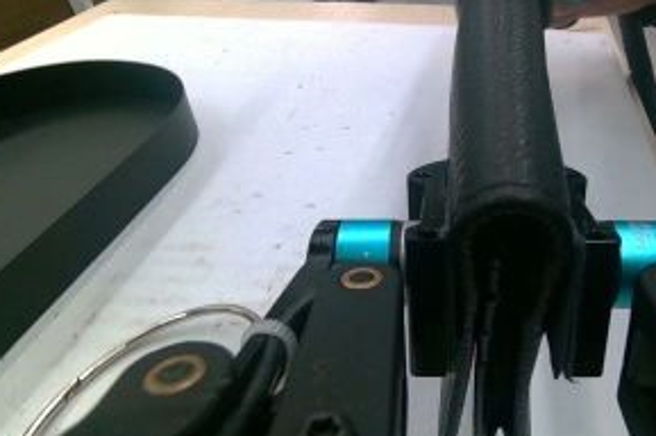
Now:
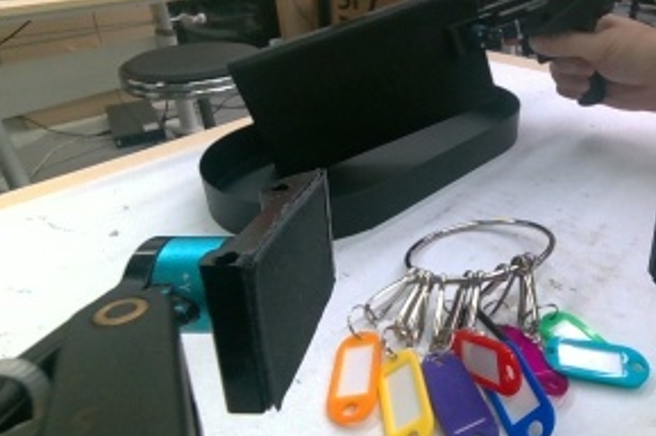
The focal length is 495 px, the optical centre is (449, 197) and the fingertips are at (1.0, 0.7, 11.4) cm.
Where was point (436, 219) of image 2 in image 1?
[73, 347]
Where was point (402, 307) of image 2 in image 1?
out of view
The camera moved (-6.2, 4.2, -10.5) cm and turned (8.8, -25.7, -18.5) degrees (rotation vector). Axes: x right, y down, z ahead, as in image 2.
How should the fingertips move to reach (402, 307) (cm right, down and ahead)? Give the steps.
In image 1: out of view, so can't triangulate
Depth by eye ≈ 25.1 cm
Right of the camera = (x - centre x) × depth / focal length = (402 - 449) × 25.1 / 495 = -2.4 cm
Down from the camera = (y - centre y) × depth / focal length = (307 - 197) × 25.1 / 495 = 5.6 cm
Offset = (right, down, depth) - fingertips = (-2.4, 5.6, 25.1) - (1.0, 0.7, 11.4) = (-3.4, 4.9, 13.7) cm
Between the fingers? no
